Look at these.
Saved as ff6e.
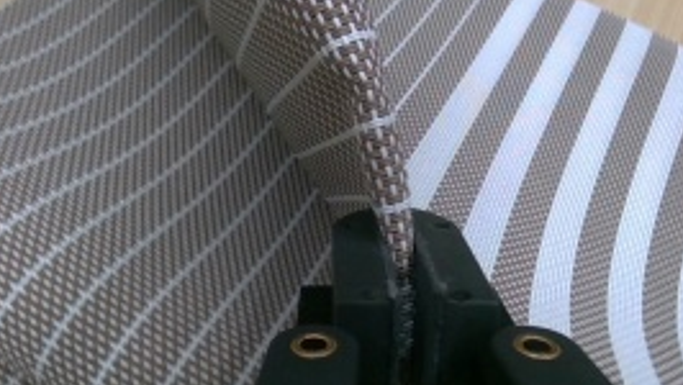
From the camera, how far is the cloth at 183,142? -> 0.173 m.
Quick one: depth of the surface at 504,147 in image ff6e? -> 0.194 m.
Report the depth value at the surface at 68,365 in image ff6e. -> 0.109 m.
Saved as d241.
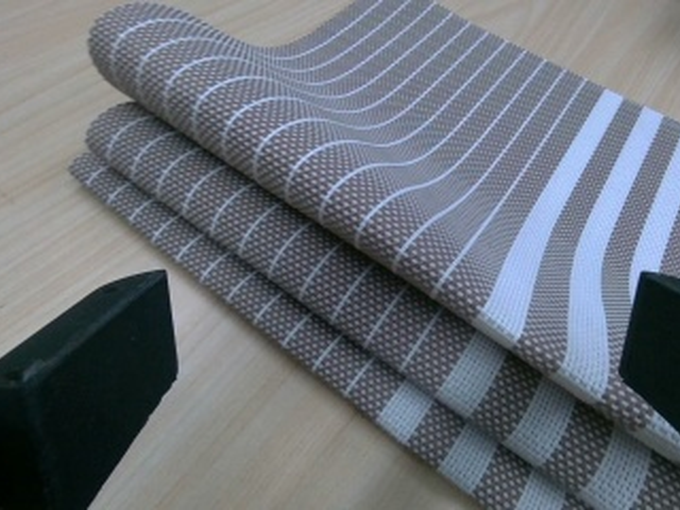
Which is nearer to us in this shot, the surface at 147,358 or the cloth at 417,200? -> The surface at 147,358.
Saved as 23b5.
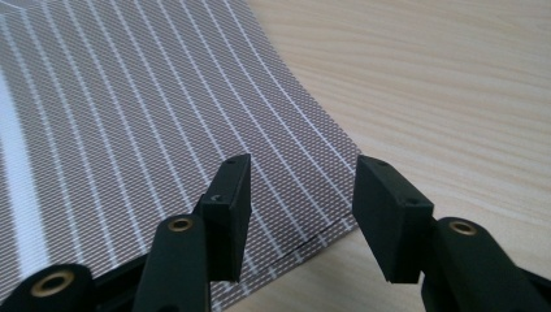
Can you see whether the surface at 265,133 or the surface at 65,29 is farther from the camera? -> The surface at 65,29.
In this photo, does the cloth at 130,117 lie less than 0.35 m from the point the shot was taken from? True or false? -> True.
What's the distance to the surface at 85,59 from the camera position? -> 0.191 m.
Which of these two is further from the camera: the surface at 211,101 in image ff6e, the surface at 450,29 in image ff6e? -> The surface at 450,29 in image ff6e.
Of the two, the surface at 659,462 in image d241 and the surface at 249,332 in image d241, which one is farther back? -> The surface at 249,332 in image d241.
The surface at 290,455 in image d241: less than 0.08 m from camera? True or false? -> False.
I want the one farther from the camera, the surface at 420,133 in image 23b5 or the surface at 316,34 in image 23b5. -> The surface at 316,34 in image 23b5.
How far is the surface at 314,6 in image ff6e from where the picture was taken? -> 0.101 m.
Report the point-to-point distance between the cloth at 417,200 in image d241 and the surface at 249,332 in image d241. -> 0.075 m.
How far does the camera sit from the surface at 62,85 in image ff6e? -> 0.181 m.
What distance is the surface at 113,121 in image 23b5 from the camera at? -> 0.164 m.
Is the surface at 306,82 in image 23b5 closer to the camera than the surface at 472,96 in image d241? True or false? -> True.
